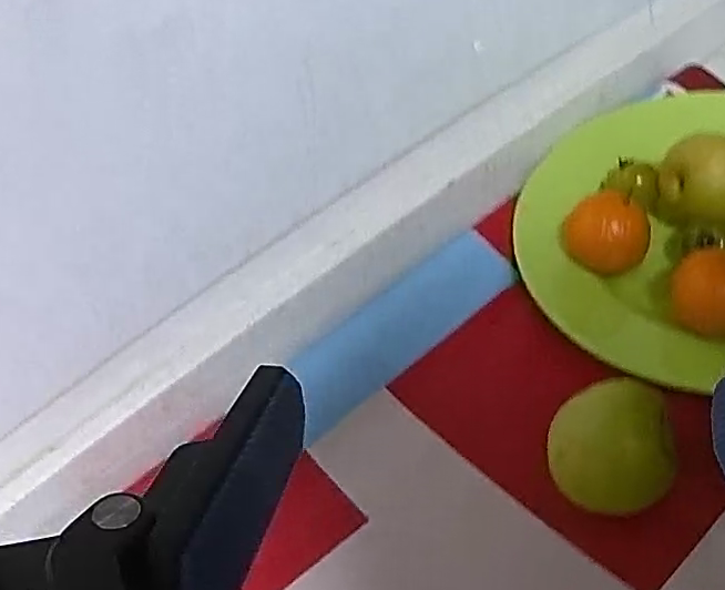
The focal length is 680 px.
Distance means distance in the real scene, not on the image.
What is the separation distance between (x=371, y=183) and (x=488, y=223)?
68 millimetres

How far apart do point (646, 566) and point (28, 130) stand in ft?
0.896

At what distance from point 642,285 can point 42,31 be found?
278 millimetres

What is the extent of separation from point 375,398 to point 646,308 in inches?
5.12

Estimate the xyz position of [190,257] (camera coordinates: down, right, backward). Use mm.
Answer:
(-15, -76, -293)

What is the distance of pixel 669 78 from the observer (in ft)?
1.272

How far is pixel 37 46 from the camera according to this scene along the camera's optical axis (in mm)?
212

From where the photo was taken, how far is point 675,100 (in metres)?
0.369

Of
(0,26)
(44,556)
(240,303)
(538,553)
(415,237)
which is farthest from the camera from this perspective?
(415,237)

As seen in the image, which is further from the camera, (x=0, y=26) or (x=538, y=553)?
(x=538, y=553)

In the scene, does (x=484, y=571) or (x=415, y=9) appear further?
(x=415, y=9)

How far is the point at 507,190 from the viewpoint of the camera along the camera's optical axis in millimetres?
361

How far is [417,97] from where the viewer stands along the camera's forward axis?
0.321 metres

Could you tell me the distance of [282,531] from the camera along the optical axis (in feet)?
0.905

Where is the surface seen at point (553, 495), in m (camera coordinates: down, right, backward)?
(0.080, 0.072, -0.253)

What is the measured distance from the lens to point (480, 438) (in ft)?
0.923

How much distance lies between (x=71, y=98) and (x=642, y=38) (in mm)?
341

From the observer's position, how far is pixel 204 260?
29.8 centimetres

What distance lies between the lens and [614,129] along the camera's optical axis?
1.206 ft

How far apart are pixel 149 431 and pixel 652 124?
1.051 feet

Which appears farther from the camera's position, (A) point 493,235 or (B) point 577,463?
(A) point 493,235

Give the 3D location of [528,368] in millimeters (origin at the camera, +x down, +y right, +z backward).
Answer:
(34, 73, -297)

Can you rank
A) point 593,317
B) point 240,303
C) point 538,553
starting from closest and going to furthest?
point 538,553 → point 593,317 → point 240,303
